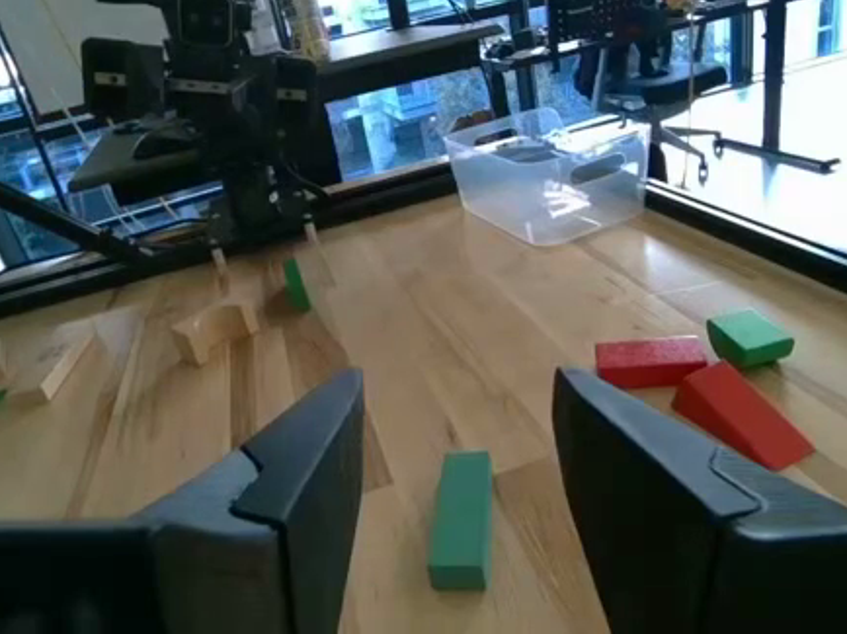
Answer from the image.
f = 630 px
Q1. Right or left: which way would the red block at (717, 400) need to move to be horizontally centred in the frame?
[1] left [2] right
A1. [1]

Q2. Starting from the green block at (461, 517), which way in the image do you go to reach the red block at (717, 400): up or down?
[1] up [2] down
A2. [1]

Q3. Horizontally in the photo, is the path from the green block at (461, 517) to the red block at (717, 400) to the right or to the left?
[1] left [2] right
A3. [2]

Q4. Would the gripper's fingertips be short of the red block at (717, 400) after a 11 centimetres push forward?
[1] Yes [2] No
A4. [1]

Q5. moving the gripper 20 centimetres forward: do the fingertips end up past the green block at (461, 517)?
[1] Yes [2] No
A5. [1]

